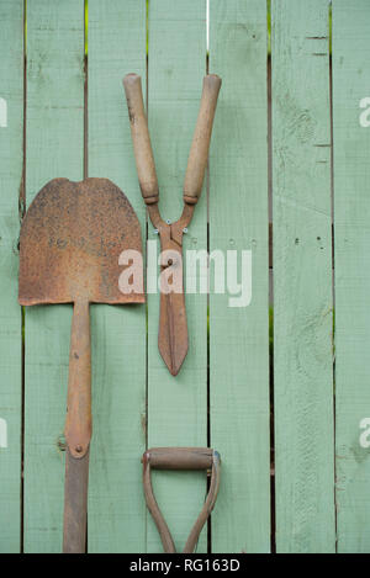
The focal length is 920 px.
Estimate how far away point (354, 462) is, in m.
1.37
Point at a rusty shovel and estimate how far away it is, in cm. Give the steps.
Location: (78, 279)
Endpoints: (74, 552), (78, 183)
Size in the image = sqrt((78 - 74)**2 + (552 - 183)**2) = 369 px
Physical size ~ 55.0 cm
Distance from the camera = focal length * physical size / size in the image = 920 * 55.0 / 369 = 137.1 cm
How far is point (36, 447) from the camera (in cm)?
137.1
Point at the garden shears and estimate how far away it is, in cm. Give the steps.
Location: (168, 229)
Endpoints: (136, 74), (173, 372)
Size in the image = sqrt((173 - 136)**2 + (372 - 74)**2) = 300 px
Physical size ~ 44.4 cm
Distance from the camera = focal length * physical size / size in the image = 920 * 44.4 / 300 = 136.2 cm
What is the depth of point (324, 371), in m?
1.38
